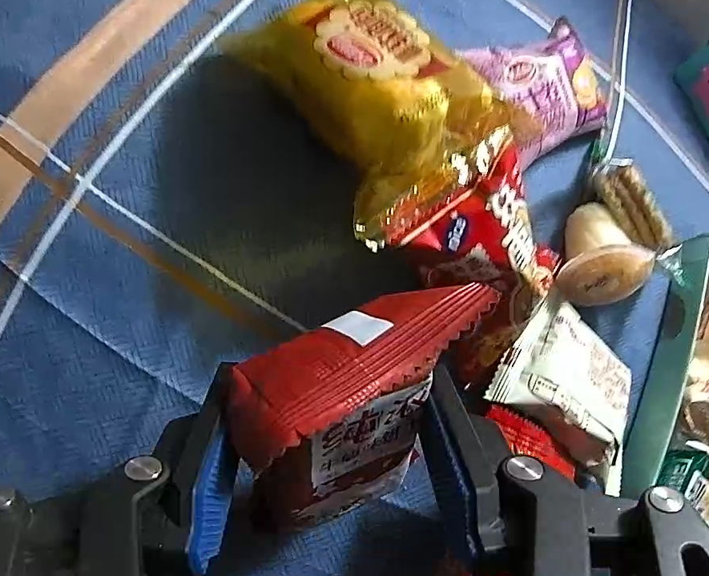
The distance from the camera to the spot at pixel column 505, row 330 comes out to 17.8cm.
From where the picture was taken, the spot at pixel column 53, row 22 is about 15.5cm away.
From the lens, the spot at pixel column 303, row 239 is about 17.9cm away.
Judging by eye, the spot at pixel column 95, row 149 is 15.7cm from the camera.
